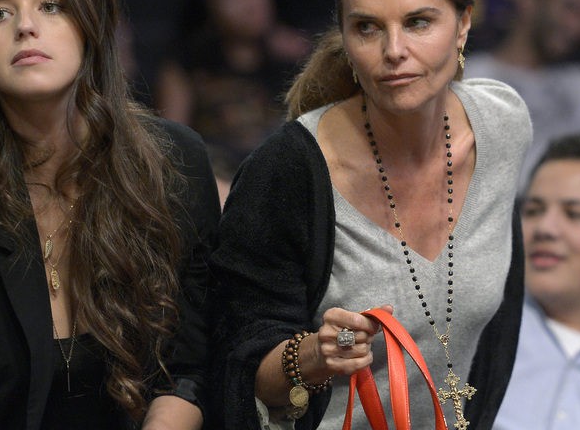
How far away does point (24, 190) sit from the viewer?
4707mm

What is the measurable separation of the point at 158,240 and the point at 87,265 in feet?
0.50

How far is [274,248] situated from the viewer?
4.51 metres

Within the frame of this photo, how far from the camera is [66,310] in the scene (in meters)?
4.68

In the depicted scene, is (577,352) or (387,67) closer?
(387,67)

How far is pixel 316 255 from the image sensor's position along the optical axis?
4.52 meters

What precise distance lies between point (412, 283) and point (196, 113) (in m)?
6.60

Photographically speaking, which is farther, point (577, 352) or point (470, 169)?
point (577, 352)

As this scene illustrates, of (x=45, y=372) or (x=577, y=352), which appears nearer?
(x=45, y=372)

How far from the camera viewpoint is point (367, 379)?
13.8 ft

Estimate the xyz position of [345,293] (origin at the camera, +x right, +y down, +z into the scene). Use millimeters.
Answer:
(90, 128, 4551)

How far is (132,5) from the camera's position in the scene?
1367 centimetres

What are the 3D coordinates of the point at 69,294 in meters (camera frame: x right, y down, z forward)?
(-0.37, 0.13, 4.70)

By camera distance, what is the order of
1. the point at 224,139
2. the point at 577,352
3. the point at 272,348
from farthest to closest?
the point at 224,139 > the point at 577,352 > the point at 272,348

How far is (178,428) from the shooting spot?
464 cm

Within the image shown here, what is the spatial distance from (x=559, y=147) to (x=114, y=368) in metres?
2.62

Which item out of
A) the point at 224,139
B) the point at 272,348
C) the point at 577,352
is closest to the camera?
the point at 272,348

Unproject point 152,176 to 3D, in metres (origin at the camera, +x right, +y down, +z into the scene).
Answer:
(-0.24, -0.07, 4.78)

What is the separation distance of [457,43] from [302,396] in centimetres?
72

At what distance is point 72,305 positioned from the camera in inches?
185

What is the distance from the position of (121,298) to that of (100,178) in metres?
0.23

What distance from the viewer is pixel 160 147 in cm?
495

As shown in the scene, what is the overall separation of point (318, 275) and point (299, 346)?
0.28 m
